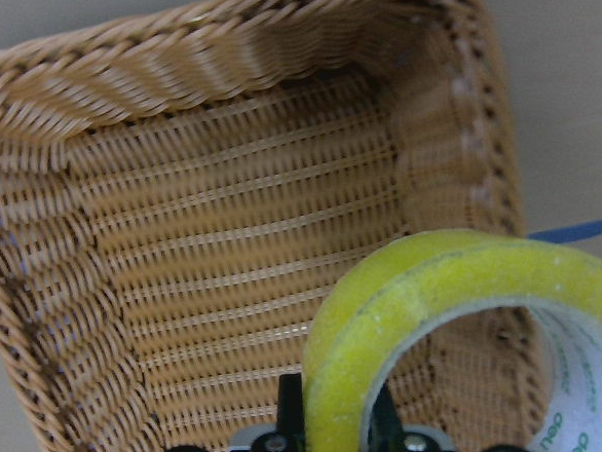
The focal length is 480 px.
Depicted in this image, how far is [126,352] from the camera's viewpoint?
0.273m

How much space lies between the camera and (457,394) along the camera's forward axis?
0.273m

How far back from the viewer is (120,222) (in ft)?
0.851

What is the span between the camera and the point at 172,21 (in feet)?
0.618

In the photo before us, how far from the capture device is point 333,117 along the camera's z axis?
0.250m

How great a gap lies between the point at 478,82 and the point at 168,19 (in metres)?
0.127

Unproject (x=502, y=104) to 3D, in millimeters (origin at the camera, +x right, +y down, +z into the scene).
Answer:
(84, -51, 201)

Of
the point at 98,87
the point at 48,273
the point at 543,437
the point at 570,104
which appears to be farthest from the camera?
the point at 570,104

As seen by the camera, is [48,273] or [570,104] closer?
[48,273]

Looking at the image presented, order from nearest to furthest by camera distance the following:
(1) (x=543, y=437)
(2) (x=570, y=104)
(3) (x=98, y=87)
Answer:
(1) (x=543, y=437)
(3) (x=98, y=87)
(2) (x=570, y=104)

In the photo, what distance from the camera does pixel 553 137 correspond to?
0.268 m

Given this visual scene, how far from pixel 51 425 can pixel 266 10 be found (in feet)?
0.707

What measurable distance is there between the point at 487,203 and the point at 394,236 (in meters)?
0.065

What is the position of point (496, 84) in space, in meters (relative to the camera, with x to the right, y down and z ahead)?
(0.081, -0.058, 0.199)

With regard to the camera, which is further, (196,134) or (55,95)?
(196,134)

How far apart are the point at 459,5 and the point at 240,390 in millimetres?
230

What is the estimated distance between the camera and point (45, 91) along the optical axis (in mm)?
207

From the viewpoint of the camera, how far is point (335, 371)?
0.119m

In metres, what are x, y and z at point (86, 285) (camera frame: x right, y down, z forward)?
(-0.116, 0.032, 0.255)

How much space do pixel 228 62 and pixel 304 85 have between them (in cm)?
4.7

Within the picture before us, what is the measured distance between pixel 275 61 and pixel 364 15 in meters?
0.045

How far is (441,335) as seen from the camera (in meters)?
0.272

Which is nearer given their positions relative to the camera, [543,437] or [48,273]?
[543,437]
